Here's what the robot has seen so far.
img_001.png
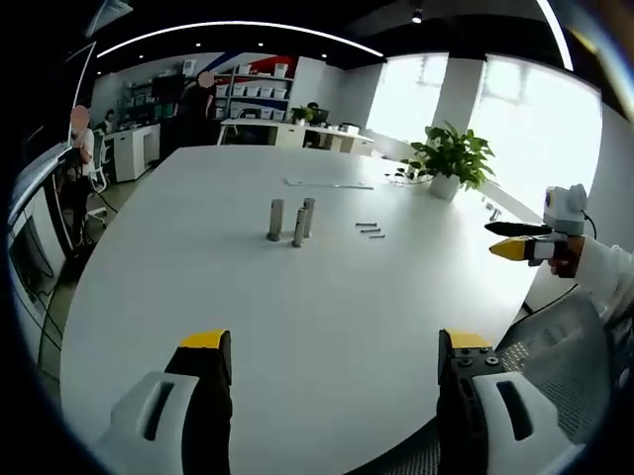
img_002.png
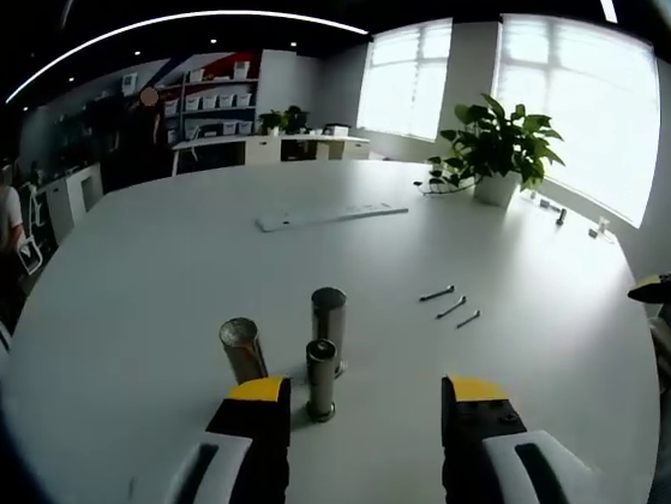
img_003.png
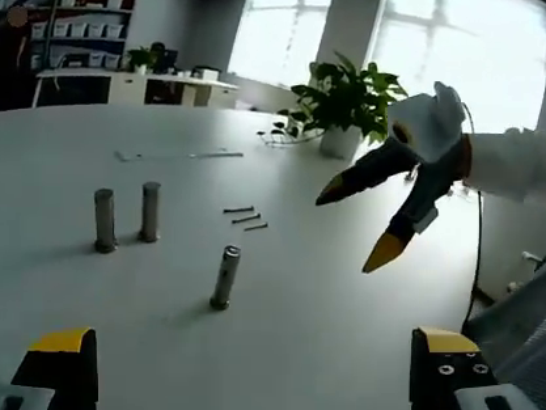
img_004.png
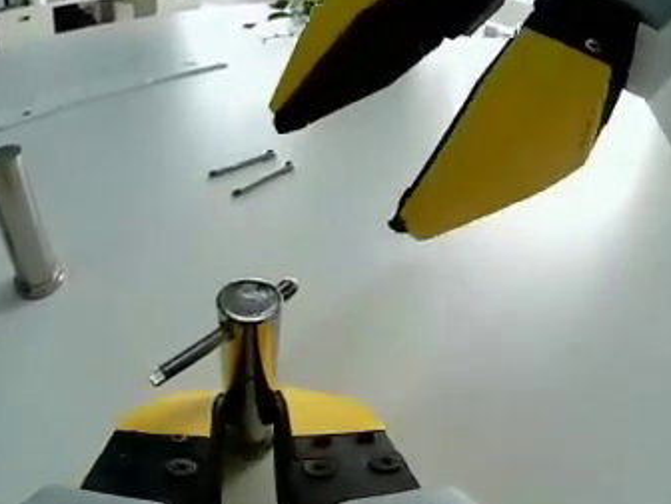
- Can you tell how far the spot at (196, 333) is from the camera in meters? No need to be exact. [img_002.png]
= 0.2
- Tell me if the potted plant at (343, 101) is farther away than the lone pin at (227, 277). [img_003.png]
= yes
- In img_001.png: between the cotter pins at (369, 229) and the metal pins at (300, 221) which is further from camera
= cotter pins
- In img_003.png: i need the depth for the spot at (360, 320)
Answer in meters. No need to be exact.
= 0.3
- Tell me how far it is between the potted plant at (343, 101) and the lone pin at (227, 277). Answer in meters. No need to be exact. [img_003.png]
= 0.8
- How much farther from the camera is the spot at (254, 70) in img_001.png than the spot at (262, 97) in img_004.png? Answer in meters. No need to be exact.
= 3.1
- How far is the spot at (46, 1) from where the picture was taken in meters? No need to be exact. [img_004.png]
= 2.1
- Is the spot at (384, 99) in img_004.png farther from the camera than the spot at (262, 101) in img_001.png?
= no
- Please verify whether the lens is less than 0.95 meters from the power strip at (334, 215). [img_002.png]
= yes
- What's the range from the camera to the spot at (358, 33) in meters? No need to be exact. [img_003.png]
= 2.4
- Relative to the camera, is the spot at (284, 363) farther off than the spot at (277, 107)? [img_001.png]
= no
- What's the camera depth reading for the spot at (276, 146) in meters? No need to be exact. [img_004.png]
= 0.3
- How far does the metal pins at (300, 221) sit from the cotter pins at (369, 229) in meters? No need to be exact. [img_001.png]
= 0.2
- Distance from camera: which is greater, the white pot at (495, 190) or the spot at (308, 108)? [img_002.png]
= spot at (308, 108)
